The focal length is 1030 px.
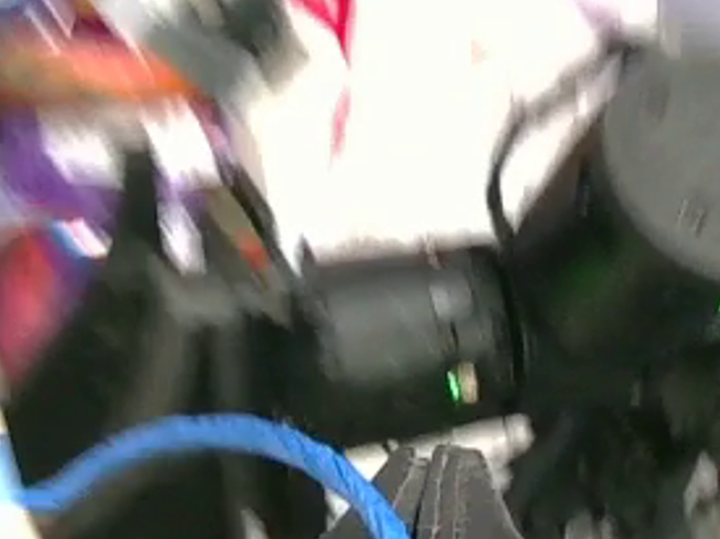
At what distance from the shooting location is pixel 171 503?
228 mm

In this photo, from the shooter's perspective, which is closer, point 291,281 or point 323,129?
point 291,281

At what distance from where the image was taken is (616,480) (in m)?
0.464

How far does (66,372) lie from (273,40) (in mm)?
124

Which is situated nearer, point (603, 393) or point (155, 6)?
point (155, 6)

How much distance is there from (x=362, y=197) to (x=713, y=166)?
0.286 m

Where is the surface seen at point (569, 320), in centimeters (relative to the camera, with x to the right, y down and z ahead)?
(5.1, 1.2, 24.5)

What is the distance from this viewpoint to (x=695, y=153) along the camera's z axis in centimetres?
21.2

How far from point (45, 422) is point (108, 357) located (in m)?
0.026

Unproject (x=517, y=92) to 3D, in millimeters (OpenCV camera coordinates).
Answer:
(86, -95, 558)

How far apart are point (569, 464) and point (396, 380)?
0.227 meters

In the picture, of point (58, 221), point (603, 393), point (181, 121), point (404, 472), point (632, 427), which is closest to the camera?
point (404, 472)

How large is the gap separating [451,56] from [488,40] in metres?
0.030

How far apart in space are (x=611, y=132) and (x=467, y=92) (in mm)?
339

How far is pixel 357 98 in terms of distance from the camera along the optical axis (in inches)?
20.13

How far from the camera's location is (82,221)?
0.385 metres

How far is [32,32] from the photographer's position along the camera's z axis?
14.79 inches

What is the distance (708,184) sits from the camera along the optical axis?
20.9 centimetres

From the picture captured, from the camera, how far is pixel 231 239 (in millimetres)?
232

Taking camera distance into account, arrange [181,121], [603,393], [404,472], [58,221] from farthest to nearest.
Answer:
[181,121] → [58,221] → [603,393] → [404,472]

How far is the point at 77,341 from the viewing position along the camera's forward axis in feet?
0.979

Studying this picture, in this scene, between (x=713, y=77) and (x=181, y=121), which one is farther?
(x=181, y=121)

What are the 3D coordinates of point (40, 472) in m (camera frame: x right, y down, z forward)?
(-0.092, 0.059, 0.307)
